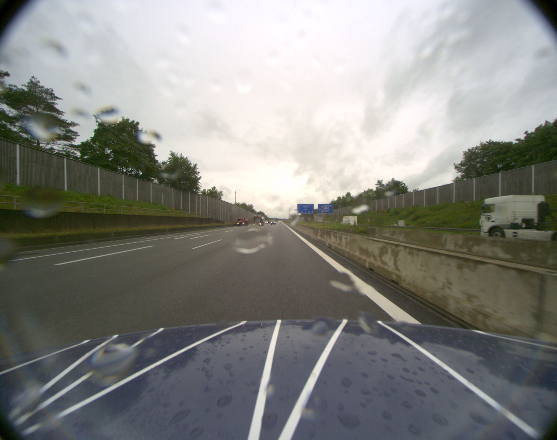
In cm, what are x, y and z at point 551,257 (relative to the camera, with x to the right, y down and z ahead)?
(677, 87, 486)

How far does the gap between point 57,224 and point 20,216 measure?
2384 mm

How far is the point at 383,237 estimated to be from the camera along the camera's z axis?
12.9m

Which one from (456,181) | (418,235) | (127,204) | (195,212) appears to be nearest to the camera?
(418,235)

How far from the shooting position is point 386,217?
54.0 meters

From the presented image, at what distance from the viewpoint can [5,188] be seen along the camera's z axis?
1625 cm

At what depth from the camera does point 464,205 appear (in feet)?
112

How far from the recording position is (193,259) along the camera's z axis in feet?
29.8

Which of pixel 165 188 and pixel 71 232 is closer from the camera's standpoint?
pixel 71 232

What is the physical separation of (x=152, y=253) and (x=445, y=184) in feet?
171

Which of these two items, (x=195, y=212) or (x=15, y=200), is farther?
(x=195, y=212)

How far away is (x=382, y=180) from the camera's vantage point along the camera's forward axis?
234 feet

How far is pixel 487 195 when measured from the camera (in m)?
31.4

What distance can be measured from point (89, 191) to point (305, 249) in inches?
1166

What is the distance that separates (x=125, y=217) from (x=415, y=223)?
4834 cm

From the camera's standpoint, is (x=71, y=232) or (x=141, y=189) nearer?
(x=71, y=232)

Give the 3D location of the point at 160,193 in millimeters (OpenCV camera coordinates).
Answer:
(-23369, -5733, 38410)

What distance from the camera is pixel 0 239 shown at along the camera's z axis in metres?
12.5

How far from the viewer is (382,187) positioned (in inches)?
2759

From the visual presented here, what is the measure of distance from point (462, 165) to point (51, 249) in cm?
5807

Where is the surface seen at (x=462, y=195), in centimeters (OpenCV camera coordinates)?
(3461, -504, 3703)

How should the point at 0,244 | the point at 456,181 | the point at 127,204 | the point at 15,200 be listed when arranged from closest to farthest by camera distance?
the point at 0,244, the point at 15,200, the point at 127,204, the point at 456,181

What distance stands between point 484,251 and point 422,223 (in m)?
36.8
